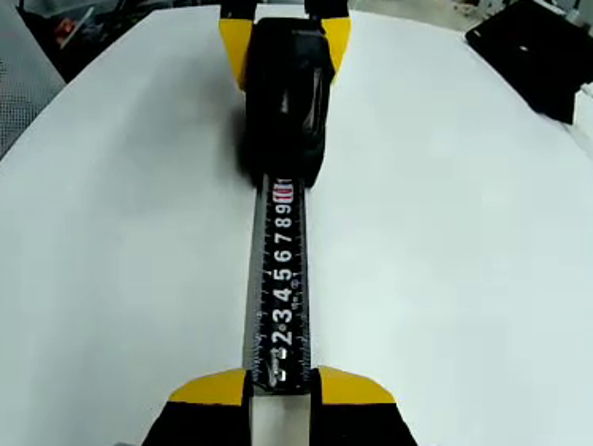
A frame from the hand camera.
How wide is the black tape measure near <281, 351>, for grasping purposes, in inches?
roughly 0.9 in
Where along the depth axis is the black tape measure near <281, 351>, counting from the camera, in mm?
roughly 124 mm
